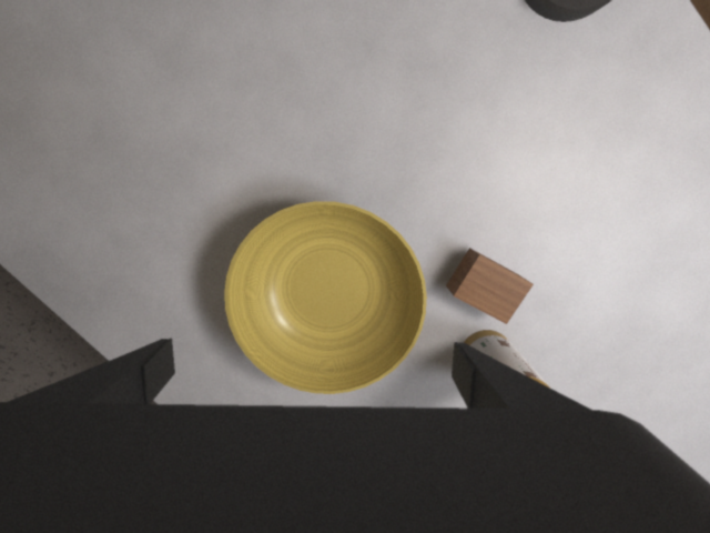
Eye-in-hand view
Q: How far forward of the tool tip is the block located at (488, 285), along the tool axis?
Options: 10.3 cm | 21.6 cm | 4.9 cm
A: 21.6 cm
Q: Can you tell me the distance from the gripper's fingers to the bowl located at (325, 298)?
Options: 54.9 cm | 25.6 cm | 253.0 cm | 117.9 cm
A: 25.6 cm
Q: Do we move right or left to line up with the block located at (488, 285)?
Options: right | left
A: right
Q: Do I correct left or right to get aligned with the spot at pixel (652, 249)?
Options: right | left
A: right
Q: My fingers vs the spot at pixel (438, 50): how far apart, left to right?
Options: 9.2 cm left | 9.2 cm right
A: 9.2 cm right
Q: Please report the distance between the fingertips and the spot at pixel (331, 270).
Options: 53.4 cm | 25.1 cm
A: 25.1 cm
